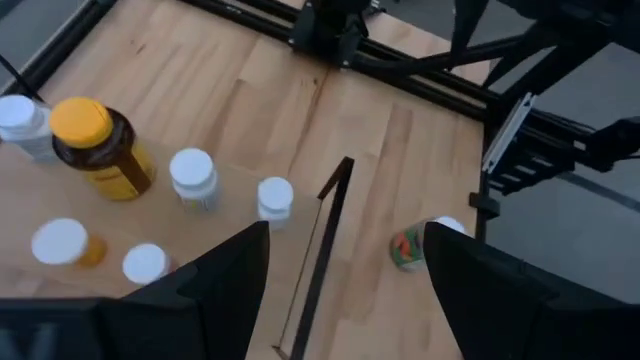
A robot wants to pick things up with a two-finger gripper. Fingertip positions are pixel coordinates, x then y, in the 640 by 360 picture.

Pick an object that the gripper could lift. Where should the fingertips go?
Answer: [[247, 203], [297, 204]]

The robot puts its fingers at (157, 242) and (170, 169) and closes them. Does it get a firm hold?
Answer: No

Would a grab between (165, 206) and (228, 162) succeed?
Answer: Yes

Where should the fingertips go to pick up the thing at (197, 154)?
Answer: [[164, 188], [225, 170]]

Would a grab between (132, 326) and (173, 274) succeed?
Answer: No

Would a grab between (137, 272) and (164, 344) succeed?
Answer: No

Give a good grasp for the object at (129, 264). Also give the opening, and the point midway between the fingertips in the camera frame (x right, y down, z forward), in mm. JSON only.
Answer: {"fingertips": [[132, 293], [168, 242]], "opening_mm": 59, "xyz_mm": [-180, 88, 339]}

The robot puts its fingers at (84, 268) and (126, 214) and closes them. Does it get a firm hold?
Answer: No

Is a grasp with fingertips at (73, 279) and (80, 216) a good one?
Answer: Yes

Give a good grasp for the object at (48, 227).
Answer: [[52, 277], [93, 218]]

